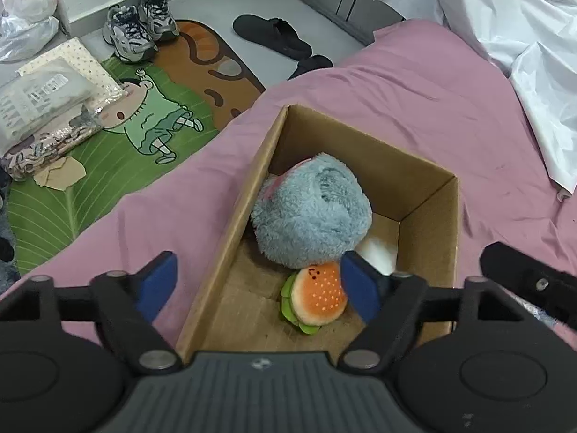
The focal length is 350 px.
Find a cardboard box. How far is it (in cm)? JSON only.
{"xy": [413, 196], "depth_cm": 28.4}
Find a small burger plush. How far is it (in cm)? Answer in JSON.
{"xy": [314, 300], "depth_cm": 24.7}
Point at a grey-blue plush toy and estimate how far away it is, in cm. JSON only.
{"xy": [314, 215], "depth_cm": 23.1}
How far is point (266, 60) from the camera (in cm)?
109.9
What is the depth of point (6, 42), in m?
0.86
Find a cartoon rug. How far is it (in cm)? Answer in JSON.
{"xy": [195, 86], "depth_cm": 98.4}
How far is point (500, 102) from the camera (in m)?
0.47
